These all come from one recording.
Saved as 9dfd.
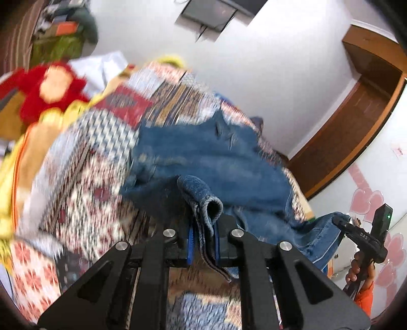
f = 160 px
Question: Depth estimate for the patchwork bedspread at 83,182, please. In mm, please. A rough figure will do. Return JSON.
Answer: {"value_mm": 239}

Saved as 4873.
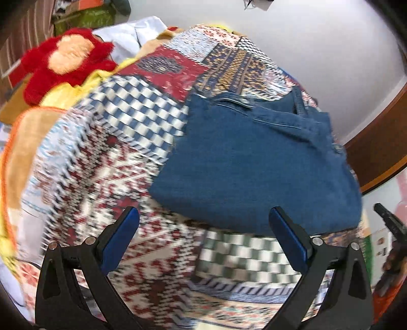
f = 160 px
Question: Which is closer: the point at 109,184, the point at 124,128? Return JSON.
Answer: {"value": "point at 109,184"}

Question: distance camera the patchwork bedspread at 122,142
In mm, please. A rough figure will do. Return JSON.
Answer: {"value_mm": 202}

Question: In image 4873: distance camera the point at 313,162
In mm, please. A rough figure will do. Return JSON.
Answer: {"value_mm": 234}

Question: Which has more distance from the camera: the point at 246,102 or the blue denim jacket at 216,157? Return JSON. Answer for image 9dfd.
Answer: {"value": "point at 246,102"}

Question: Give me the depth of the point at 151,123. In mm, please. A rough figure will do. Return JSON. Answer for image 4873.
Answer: {"value_mm": 227}

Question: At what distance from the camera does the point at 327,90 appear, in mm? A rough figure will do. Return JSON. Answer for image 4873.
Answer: {"value_mm": 1124}

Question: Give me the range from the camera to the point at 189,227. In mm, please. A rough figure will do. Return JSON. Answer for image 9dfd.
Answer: {"value_mm": 82}

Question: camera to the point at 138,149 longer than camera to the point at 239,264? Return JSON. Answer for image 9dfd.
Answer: {"value": true}

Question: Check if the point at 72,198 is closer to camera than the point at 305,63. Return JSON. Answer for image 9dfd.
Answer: {"value": true}

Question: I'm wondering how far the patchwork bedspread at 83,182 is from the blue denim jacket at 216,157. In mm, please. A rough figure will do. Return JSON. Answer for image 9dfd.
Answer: {"value_mm": 311}

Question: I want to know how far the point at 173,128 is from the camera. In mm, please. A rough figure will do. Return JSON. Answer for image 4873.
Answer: {"value_mm": 247}

